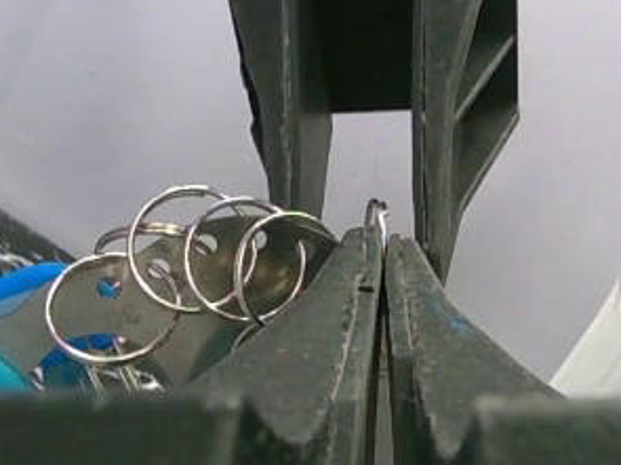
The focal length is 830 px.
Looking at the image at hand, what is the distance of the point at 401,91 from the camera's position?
23.6 cm

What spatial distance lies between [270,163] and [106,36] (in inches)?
25.88

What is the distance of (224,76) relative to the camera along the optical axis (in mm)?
776

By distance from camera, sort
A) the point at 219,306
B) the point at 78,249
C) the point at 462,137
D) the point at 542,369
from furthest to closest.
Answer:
the point at 78,249
the point at 542,369
the point at 462,137
the point at 219,306

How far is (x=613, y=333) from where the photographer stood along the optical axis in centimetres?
45.5

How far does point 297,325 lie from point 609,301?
40.6 cm

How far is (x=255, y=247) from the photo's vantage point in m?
0.155

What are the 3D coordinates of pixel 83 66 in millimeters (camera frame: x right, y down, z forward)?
(-216, -160, 803)

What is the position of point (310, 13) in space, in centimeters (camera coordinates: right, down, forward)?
(0.0, -5.8, 21.4)

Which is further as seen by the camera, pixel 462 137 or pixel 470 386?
pixel 462 137

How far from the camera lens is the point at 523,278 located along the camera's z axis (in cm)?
76.2

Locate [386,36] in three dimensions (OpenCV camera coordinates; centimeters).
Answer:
(2.1, -5.4, 22.5)

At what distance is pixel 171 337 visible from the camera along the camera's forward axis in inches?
6.27

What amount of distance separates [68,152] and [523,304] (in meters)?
0.462

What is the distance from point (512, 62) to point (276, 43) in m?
0.072

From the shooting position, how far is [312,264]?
153mm

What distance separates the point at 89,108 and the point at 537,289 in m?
0.461

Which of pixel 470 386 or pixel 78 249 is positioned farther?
pixel 78 249

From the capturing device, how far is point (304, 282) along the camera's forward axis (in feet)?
0.501

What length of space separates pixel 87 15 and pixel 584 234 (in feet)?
1.674

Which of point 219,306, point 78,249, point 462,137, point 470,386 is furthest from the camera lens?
point 78,249

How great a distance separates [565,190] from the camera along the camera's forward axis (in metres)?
0.733

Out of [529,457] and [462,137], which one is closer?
[529,457]
